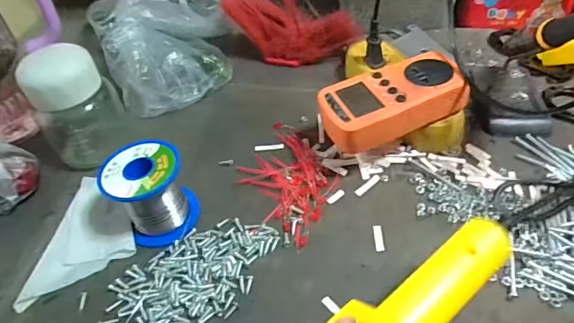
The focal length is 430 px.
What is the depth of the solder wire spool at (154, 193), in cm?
36.4
